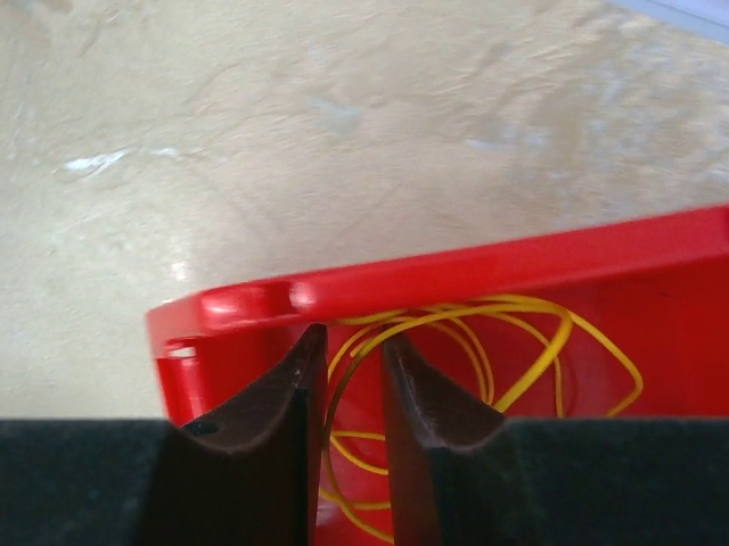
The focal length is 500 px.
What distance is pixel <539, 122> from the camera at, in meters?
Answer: 0.171 meters.
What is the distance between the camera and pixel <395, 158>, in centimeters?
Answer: I'd say 17.6 centimeters.
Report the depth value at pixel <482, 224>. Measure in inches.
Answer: 6.8 inches from the camera.
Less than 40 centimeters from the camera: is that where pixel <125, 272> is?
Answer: Yes.
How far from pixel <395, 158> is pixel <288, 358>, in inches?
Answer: I'd say 3.6 inches.
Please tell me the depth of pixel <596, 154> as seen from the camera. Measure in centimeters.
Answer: It's roughly 17.0 centimeters from the lens.
